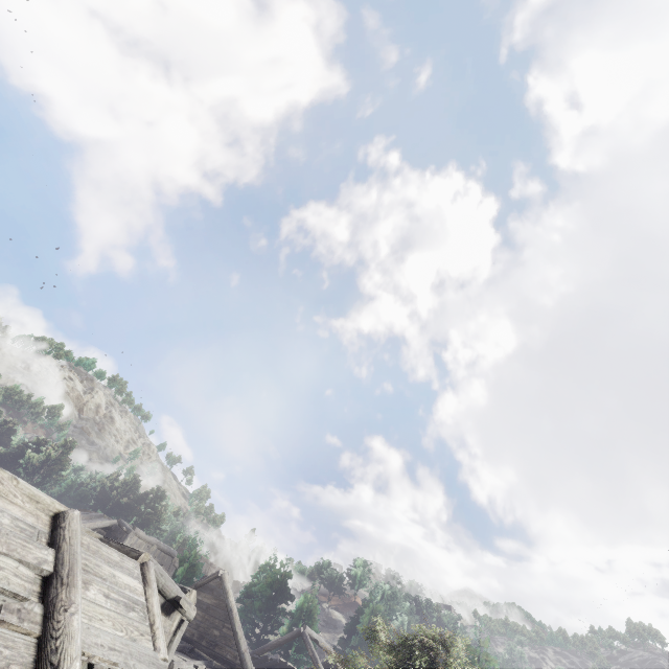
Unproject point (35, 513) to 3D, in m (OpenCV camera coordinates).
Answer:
(-6.10, 3.65, 6.81)

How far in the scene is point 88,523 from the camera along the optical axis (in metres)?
23.9

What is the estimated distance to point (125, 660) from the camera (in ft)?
19.2

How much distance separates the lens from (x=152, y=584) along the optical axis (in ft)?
26.2

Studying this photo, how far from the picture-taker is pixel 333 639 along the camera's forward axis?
76188 mm

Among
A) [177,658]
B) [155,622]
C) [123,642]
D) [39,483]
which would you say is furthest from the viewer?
[39,483]

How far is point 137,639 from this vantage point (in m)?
6.50

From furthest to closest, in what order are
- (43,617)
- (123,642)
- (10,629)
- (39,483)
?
(39,483) → (123,642) → (43,617) → (10,629)

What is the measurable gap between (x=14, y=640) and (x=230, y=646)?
14255 millimetres

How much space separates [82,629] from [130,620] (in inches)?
70.7

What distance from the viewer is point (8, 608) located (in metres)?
4.84

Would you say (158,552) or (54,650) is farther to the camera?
(158,552)

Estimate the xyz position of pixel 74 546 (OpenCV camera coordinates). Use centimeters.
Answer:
(-505, 412, 651)

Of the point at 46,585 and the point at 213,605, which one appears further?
the point at 213,605

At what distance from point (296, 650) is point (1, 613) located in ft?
113

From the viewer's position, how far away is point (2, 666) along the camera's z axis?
4.27 m

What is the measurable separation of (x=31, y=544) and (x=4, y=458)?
6748 centimetres

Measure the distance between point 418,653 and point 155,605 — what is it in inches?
358

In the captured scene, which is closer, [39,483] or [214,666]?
[214,666]

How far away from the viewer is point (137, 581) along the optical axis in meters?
7.82

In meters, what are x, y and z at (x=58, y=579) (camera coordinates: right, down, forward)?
(-4.76, 4.22, 5.76)

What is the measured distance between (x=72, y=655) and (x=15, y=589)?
4.74 ft

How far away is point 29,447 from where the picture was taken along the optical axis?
54.8 metres
